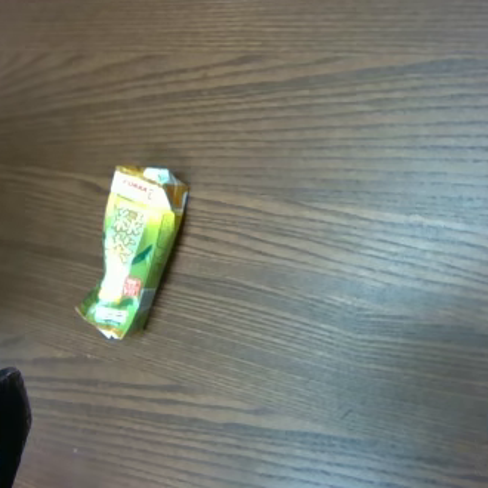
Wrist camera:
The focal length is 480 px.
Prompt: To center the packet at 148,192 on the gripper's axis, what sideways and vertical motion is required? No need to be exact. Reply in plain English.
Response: In gripper coordinates, pointing the fingers straight at the packet at 148,192 calls for a shift of 4 in left and 3 in down.

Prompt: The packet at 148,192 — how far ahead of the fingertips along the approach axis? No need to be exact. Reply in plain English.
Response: The forward distance from the fingertips along the gripper's pointing direction to the packet at 148,192 is 11 in.

